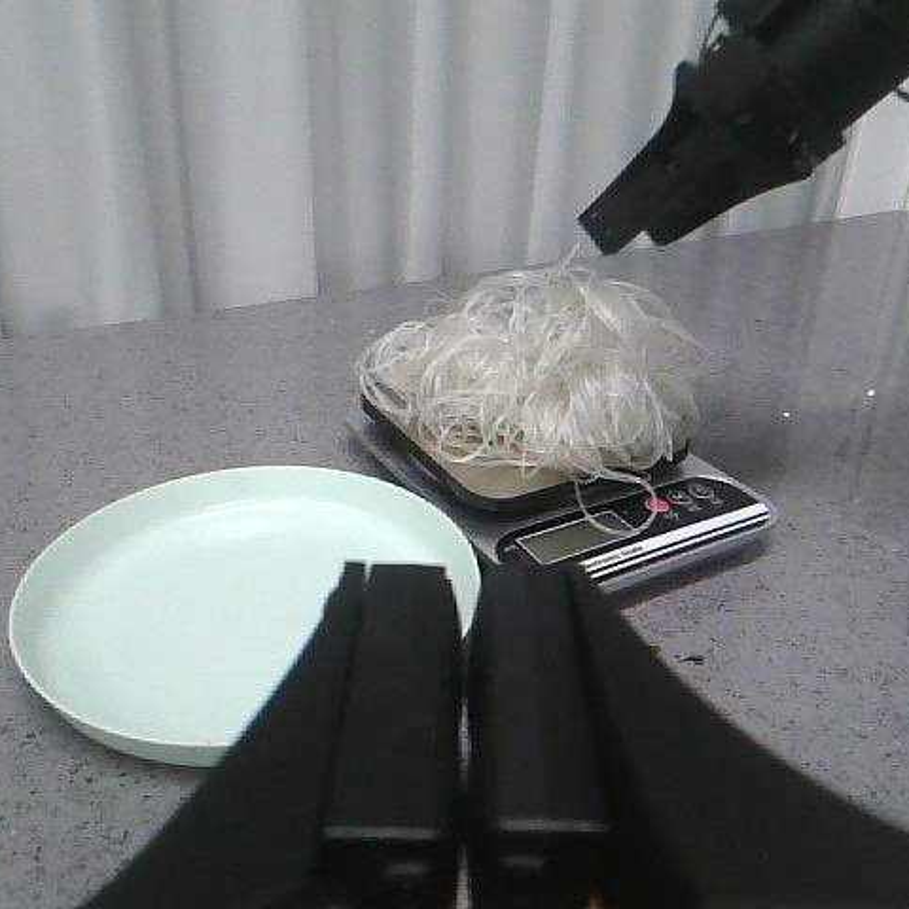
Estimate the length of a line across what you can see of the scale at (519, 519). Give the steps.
True span ≈ 17.2 cm
Edge pixels: (406, 485), (764, 536)
Span in pixels = √((764 - 406)² + (536 - 485)²) = 362 px
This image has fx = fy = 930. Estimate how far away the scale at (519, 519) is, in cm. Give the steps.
Depth = focal length · true span / span in pixels = 930 · 17.2 / 362 = 44.2 cm
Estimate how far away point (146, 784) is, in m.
0.31
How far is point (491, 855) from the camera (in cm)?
7.6
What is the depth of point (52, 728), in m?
0.33
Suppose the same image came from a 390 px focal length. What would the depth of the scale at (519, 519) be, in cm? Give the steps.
Depth = focal length · true span / span in pixels = 390 · 17.2 / 362 = 18.5 cm
